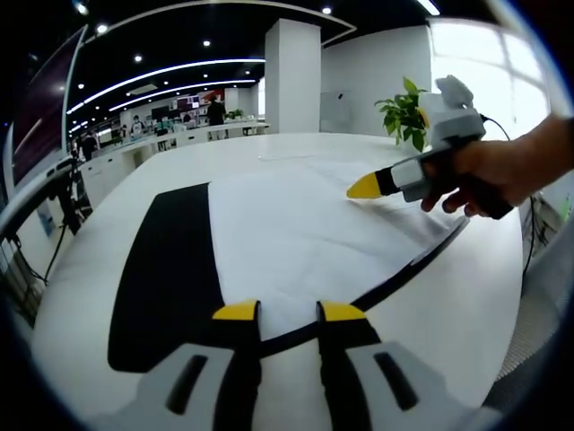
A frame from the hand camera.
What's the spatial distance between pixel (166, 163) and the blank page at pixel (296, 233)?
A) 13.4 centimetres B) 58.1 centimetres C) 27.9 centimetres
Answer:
B
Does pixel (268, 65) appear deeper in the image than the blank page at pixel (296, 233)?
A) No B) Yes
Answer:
B
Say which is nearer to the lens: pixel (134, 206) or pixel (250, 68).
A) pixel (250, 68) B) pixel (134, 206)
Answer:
B
